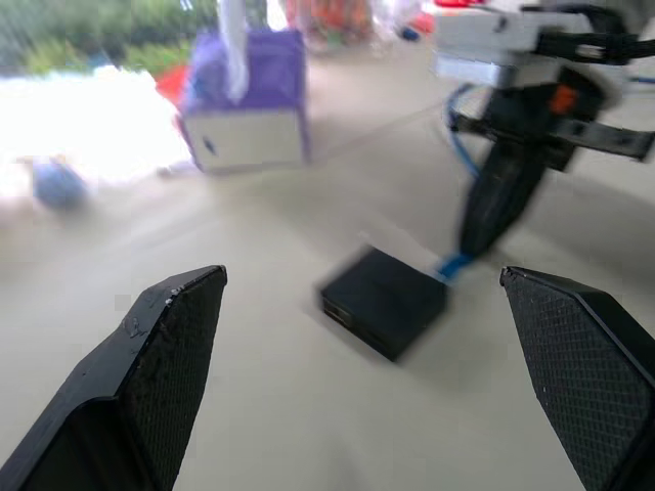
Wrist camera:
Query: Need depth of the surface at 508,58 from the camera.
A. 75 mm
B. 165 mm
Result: B
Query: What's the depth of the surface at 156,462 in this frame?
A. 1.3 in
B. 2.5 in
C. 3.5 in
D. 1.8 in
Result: B
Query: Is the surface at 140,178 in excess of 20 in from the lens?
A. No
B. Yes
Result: A
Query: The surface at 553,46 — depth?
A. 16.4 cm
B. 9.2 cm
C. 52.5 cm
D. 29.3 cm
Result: A
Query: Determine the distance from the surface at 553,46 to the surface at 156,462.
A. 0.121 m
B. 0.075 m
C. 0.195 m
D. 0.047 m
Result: C
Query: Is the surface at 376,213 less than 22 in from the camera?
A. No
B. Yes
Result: B
